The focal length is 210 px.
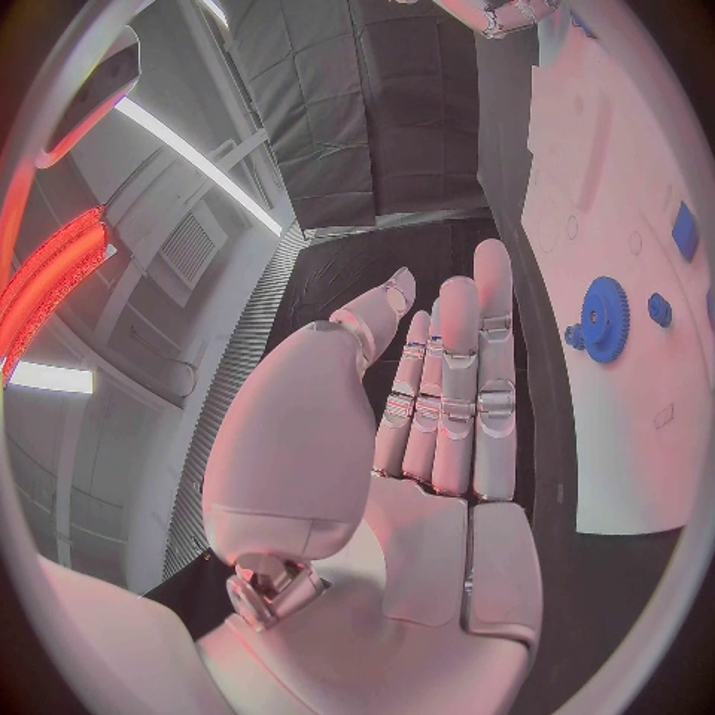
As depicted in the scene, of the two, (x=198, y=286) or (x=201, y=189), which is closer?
(x=201, y=189)

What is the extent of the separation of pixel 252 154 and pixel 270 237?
1.058 m

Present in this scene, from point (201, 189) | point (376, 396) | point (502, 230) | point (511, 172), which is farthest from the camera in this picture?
point (201, 189)

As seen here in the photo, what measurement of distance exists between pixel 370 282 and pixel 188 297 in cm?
164.6

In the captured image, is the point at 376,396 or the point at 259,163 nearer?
the point at 376,396

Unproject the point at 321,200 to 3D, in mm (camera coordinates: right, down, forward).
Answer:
(-260, -810, 1129)

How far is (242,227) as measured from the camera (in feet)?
6.088

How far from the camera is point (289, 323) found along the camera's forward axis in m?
1.097

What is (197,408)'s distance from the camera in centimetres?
111.9

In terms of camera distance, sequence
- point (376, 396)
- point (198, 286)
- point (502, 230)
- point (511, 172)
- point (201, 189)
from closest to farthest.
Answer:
point (511, 172) → point (502, 230) → point (376, 396) → point (201, 189) → point (198, 286)

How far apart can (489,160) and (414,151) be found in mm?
595

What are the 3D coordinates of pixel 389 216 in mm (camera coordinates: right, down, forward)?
(182, -747, 1200)

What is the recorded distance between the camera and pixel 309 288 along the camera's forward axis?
1166mm

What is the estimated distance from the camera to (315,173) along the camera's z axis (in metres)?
0.986

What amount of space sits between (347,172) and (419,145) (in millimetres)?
409

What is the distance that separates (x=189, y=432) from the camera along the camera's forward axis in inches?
41.66

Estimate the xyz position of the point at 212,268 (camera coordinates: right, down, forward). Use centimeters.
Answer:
(-145.3, -70.2, 158.3)

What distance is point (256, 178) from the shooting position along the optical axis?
6.214ft

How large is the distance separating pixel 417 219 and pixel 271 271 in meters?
1.129

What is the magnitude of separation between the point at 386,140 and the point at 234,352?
1.375 m

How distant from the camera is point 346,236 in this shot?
4.158 ft

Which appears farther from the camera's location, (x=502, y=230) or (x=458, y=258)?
(x=458, y=258)

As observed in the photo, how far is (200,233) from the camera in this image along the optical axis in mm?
1394
